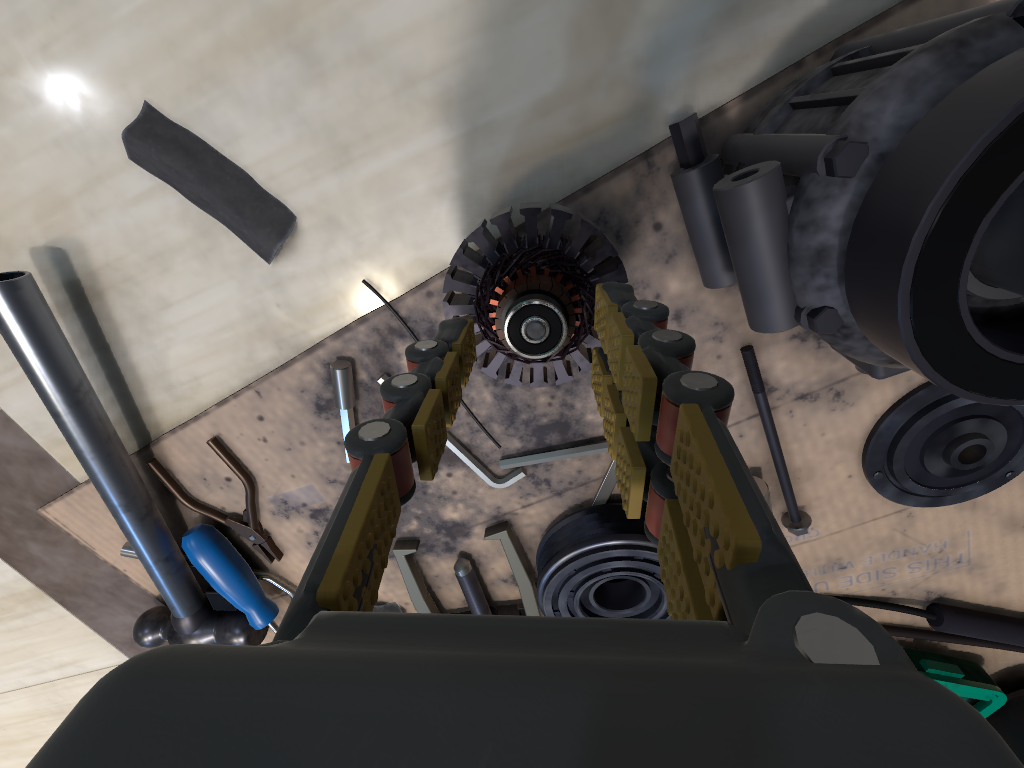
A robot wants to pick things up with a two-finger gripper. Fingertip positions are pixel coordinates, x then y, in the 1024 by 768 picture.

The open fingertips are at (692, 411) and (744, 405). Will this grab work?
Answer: No

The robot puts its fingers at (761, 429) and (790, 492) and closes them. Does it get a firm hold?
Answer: No

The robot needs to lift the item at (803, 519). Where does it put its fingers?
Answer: [[748, 449], [793, 434]]

